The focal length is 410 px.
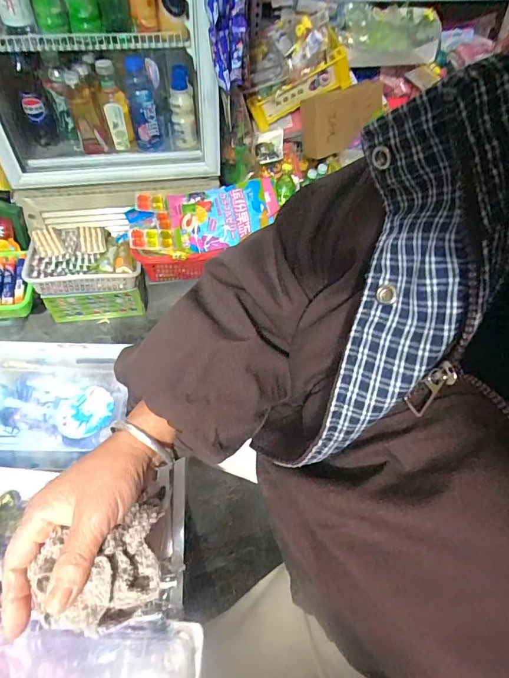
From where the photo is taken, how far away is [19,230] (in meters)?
1.051

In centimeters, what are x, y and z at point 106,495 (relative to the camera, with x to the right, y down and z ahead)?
(-10.1, 10.6, 28.1)

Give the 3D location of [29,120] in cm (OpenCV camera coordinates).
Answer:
(-53.9, -52.5, 98.9)

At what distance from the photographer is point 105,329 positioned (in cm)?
112.2

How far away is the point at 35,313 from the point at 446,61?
4.383 ft

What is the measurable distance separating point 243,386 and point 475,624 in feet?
0.680

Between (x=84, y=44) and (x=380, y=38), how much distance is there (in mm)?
781

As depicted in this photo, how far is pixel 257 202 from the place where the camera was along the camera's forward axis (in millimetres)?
1029

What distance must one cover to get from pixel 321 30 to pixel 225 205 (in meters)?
0.553

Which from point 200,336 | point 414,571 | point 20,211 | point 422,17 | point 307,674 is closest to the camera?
point 414,571

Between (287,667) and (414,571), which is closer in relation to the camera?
(414,571)

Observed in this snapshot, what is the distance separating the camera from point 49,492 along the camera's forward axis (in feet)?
0.946

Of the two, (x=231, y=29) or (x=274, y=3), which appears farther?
(x=274, y=3)

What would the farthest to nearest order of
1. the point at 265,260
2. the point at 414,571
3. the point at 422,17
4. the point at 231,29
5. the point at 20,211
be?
the point at 422,17
the point at 20,211
the point at 231,29
the point at 265,260
the point at 414,571

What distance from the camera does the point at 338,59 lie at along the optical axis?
1.089 meters

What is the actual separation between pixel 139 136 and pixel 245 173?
291 mm

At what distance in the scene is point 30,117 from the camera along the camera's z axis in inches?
38.75

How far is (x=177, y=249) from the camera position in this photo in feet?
3.345

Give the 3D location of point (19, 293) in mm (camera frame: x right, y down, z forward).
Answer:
(-581, -113, 1017)

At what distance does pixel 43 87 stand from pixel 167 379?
97.3 centimetres

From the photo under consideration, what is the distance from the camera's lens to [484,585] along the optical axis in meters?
0.177

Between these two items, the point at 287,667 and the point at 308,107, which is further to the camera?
the point at 308,107

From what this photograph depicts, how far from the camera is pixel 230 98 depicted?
899mm
